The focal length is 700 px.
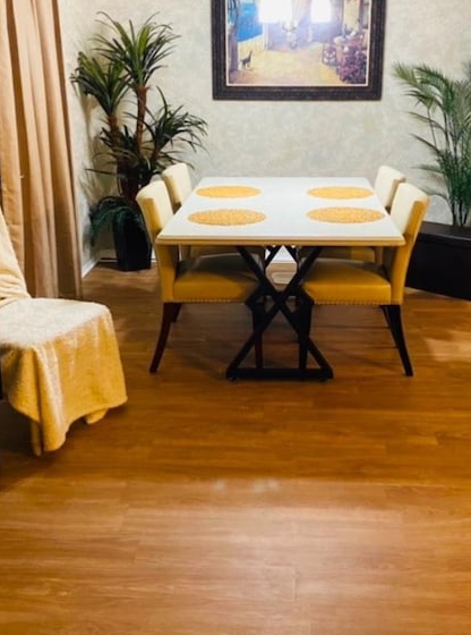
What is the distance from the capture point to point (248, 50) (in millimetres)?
4739

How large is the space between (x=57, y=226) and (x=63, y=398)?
1646mm

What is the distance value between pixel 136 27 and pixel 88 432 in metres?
3.13

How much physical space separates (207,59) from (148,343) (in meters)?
2.22

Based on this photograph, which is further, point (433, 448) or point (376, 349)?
point (376, 349)

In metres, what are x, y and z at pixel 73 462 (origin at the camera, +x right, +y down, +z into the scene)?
(-0.60, 0.53, 2.68)

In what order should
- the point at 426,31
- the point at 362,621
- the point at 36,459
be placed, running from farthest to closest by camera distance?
the point at 426,31 → the point at 36,459 → the point at 362,621

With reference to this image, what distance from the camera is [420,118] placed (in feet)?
15.7

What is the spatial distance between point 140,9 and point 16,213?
2.08 meters

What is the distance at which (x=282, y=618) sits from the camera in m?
1.93

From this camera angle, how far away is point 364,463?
2622mm

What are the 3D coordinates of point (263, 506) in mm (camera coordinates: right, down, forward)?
(94, 625, 2386)

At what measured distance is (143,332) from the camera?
3.87m

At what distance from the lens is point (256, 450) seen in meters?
2.72

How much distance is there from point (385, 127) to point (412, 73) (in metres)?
0.41

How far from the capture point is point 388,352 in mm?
3559

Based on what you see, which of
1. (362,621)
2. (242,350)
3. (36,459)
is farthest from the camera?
(242,350)

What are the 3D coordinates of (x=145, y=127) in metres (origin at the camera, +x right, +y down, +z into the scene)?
(-0.62, -1.30, 4.70)

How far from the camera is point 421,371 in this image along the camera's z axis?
3338 mm

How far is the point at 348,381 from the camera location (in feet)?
10.7

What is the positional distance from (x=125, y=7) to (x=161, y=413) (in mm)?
3132

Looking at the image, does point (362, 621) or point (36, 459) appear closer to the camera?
point (362, 621)

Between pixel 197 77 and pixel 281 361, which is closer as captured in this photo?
pixel 281 361
